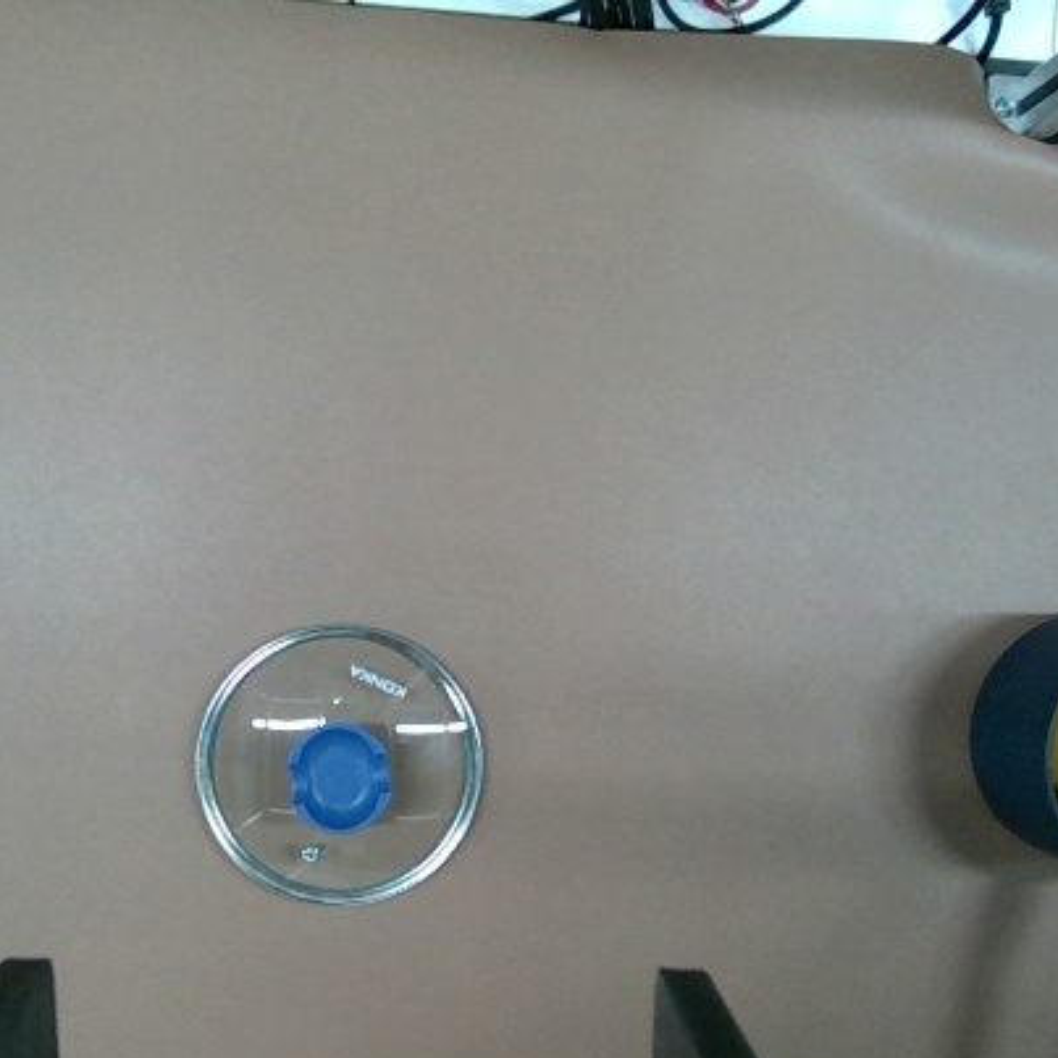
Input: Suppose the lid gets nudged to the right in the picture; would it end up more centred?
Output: Yes.
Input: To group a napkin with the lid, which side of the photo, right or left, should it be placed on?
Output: Left.
